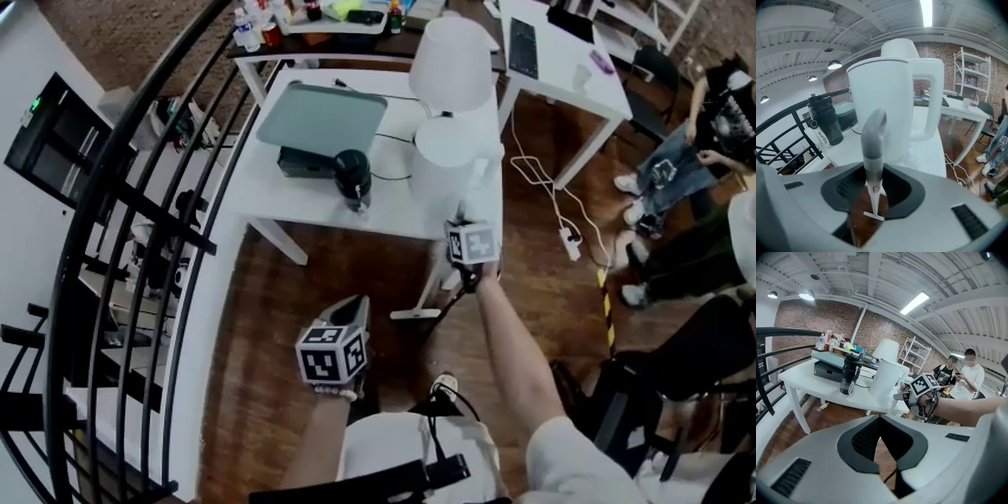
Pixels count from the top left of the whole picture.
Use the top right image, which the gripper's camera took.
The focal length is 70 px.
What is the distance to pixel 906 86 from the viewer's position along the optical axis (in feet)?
0.355

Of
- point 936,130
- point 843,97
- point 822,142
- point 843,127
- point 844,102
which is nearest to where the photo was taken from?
point 822,142

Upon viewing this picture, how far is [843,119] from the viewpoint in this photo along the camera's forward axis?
0.325m

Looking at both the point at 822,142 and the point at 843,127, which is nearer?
the point at 822,142

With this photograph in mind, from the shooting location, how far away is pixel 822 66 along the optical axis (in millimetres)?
2795

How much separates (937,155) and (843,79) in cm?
489.9

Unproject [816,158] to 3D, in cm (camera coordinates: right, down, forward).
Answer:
(-103.8, 53.1, 88.5)

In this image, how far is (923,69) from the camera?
0.097 metres

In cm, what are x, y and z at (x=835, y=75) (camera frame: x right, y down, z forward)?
(-289.5, -323.2, 357.2)

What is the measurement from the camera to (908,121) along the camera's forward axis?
0.471ft

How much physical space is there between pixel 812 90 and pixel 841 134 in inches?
252.29

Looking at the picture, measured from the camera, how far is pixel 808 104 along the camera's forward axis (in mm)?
164

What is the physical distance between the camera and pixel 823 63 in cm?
273.5

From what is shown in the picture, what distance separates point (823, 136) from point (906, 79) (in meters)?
0.279

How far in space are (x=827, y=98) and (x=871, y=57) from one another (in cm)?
354.4

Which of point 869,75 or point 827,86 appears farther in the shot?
point 827,86

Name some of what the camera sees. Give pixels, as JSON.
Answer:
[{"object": "broom", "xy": [875, 140]}]

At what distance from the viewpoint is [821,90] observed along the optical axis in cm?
427.2
